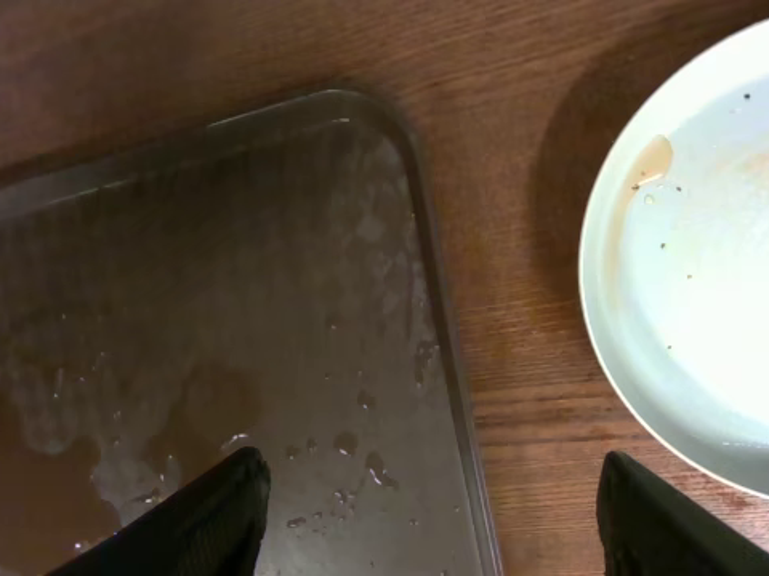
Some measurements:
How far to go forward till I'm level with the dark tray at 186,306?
7.4 inches.
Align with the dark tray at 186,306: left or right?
Left.
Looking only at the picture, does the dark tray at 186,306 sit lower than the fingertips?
No.
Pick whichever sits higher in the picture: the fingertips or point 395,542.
The fingertips.
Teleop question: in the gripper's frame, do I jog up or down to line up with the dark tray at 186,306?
Down.
